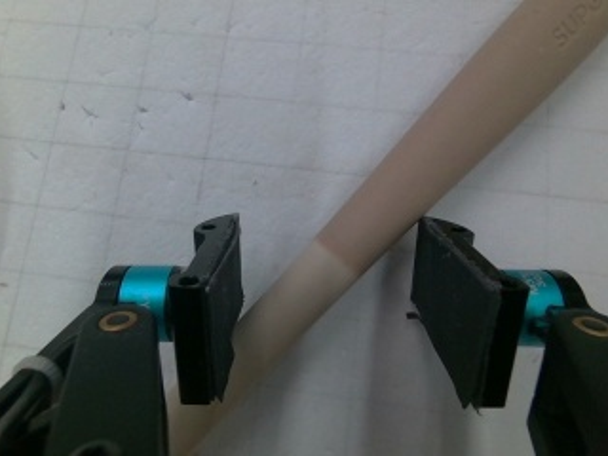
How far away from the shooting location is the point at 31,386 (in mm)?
59

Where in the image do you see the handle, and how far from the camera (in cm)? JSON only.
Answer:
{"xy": [417, 170], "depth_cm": 10.1}

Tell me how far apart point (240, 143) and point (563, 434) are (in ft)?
0.321

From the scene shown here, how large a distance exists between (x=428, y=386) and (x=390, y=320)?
0.062ft

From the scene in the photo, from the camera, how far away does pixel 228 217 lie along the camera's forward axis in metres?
0.092

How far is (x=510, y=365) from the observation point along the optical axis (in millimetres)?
69

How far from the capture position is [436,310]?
8.5 cm

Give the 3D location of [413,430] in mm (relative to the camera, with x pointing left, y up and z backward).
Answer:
(-27, -51, -105)

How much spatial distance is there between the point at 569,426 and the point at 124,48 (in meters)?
0.143

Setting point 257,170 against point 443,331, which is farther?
point 257,170

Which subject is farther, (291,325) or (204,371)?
(291,325)

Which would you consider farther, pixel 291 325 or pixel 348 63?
pixel 348 63

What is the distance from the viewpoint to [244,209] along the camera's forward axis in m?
0.116

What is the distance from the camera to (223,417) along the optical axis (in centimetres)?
9.4

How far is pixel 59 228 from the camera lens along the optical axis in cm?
11.5

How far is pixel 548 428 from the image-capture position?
0.067 metres

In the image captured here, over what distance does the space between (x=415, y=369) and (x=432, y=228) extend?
4.2 cm

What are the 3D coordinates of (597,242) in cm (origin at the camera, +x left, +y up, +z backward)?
(-7.9, -0.4, -11.3)
